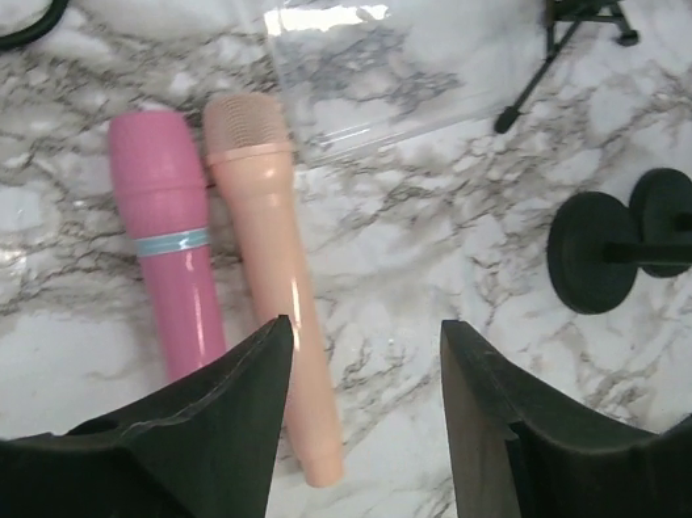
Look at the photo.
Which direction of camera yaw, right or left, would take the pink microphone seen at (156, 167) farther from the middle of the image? Right.
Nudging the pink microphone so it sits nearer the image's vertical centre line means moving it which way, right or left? Right.
